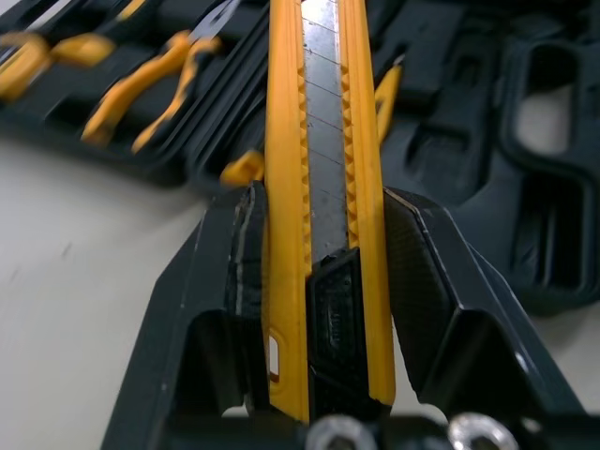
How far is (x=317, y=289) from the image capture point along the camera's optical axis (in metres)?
0.081

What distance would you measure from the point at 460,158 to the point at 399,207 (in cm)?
11.9

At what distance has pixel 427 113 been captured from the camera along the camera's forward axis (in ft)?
0.616

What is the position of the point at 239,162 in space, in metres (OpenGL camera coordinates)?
(-0.028, 0.029, -0.171)

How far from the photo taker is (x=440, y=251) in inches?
2.51

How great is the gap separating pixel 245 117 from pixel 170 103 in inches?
1.74

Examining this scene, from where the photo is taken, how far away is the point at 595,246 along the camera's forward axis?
14.0 centimetres

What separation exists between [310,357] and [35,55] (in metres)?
0.252

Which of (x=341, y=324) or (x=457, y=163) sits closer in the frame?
(x=341, y=324)

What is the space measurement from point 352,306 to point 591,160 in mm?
142

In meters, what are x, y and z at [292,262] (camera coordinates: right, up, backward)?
(-0.002, -0.008, -0.081)

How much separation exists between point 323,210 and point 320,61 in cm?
4.6

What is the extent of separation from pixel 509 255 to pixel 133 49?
239 millimetres

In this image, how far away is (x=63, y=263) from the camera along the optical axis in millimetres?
190

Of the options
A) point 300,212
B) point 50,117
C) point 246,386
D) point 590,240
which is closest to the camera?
point 246,386

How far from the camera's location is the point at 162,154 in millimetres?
183

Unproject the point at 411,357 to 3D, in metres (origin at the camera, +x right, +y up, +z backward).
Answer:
(0.021, -0.026, -0.070)

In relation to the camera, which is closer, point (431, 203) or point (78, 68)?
point (431, 203)

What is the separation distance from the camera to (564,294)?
133mm

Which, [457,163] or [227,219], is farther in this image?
[457,163]

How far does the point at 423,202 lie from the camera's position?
0.078 metres

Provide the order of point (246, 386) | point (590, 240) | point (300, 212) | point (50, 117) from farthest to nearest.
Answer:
1. point (50, 117)
2. point (590, 240)
3. point (300, 212)
4. point (246, 386)

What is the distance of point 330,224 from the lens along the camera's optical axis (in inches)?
3.44
